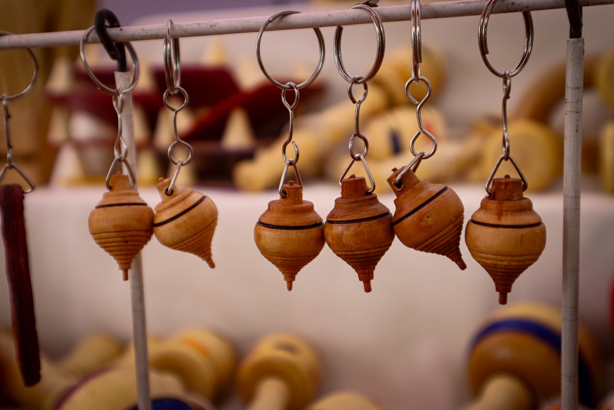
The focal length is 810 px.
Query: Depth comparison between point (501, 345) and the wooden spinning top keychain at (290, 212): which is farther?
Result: Point (501, 345)
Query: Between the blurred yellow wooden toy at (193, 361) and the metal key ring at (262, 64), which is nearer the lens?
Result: The metal key ring
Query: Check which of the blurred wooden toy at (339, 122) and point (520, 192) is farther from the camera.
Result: The blurred wooden toy at (339, 122)
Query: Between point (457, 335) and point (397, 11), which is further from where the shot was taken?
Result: Point (457, 335)
